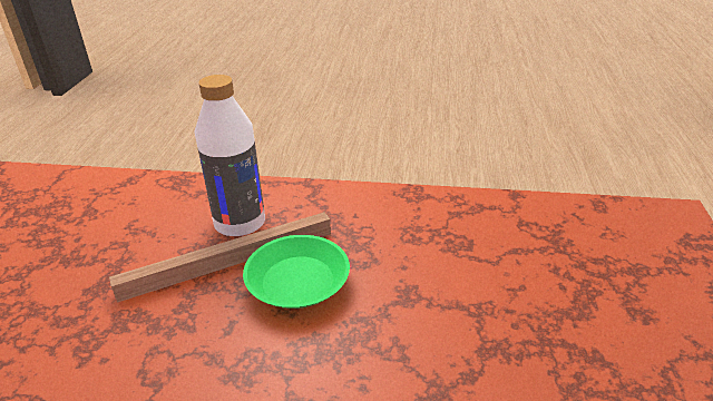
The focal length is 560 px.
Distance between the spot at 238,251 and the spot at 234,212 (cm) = 4.6
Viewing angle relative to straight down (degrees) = 55
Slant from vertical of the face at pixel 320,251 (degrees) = 42
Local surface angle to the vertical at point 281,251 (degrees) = 42
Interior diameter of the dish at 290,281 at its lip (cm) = 9.0
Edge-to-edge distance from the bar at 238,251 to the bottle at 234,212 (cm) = 2.7
